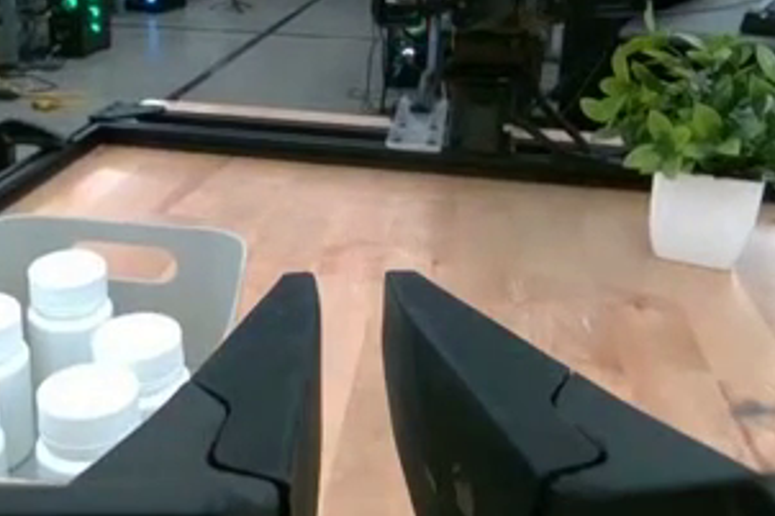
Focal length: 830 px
To grasp the white cap at pixel x=70, y=270, the gripper must open about 3.5 cm.
Measured in 3D, the distance from the white cap at pixel x=70, y=270 to the white pot at pixel x=704, y=206 is 41.3 cm.
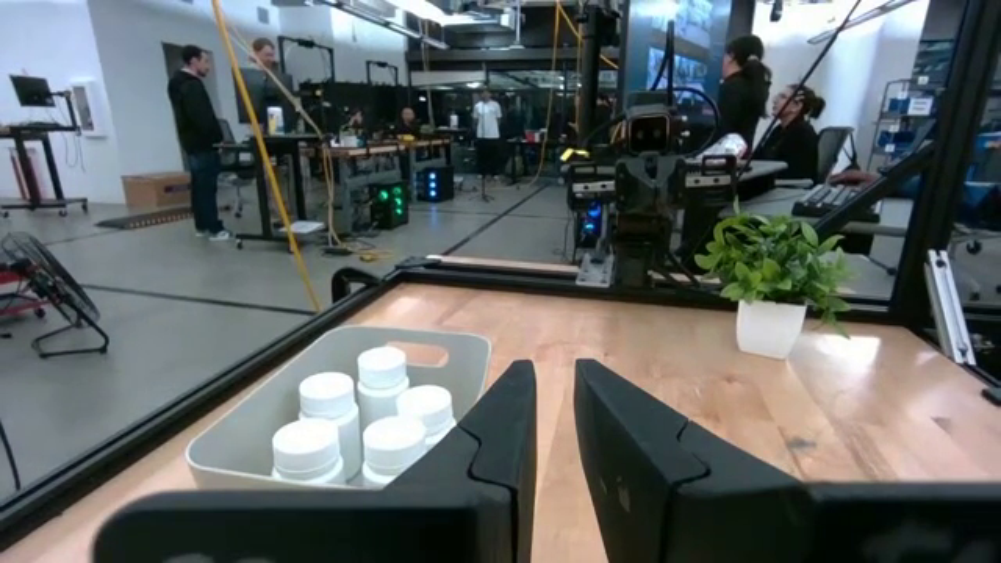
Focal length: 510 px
Measured in 3D, the distance from the white pot at pixel x=770, y=321 to the bottle at pixel x=329, y=404 is 45.8 cm.
